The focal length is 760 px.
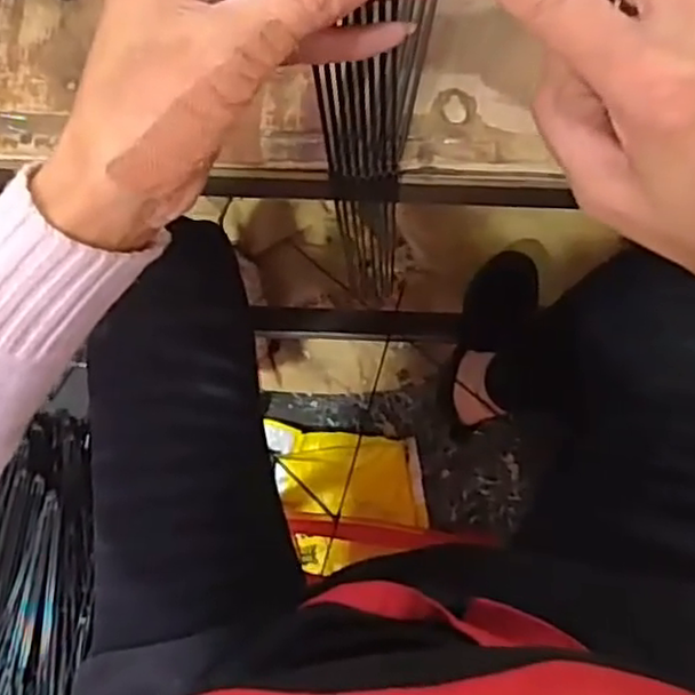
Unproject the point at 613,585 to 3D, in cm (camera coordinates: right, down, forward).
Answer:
(18.2, 15.8, 54.3)

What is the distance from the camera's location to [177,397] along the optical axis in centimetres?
48.9

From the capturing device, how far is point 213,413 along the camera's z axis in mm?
495

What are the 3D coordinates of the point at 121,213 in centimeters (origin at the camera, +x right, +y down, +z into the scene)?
(-7.3, -4.5, 24.4)

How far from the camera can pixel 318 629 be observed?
0.501 m

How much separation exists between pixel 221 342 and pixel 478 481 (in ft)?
2.316

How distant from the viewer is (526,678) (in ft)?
1.006

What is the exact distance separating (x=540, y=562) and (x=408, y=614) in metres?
0.122

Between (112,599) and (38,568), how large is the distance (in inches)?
22.03

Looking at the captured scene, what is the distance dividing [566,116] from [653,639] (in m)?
0.419

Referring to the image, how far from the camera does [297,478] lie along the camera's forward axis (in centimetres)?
107.0

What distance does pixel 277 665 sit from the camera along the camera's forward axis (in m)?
0.495

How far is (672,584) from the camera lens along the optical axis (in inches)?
20.85

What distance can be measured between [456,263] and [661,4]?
858 mm

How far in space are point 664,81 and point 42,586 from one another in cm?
101.1

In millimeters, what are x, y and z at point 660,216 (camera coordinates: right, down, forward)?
(94, -41, 226)

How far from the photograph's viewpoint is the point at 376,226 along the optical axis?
1156 mm

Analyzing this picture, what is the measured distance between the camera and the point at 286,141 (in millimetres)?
434
